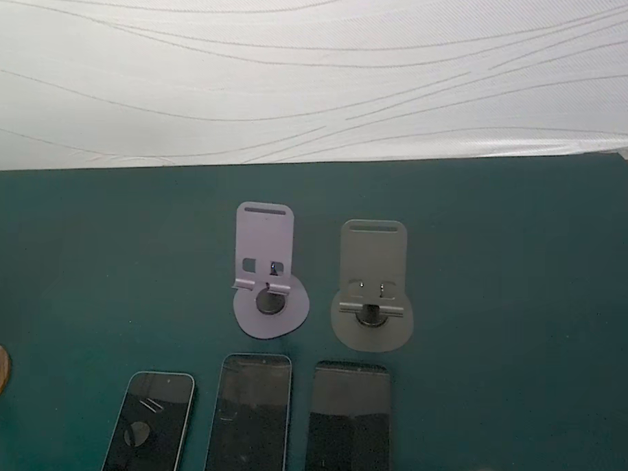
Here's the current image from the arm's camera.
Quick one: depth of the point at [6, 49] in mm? 598
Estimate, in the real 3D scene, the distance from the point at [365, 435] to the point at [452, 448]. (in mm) 70
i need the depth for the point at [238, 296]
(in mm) 522
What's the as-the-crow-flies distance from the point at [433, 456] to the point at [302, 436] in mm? 109
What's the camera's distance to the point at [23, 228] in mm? 620
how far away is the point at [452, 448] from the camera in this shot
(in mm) 413
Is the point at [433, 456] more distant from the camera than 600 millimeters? no
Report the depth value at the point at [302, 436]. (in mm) 420
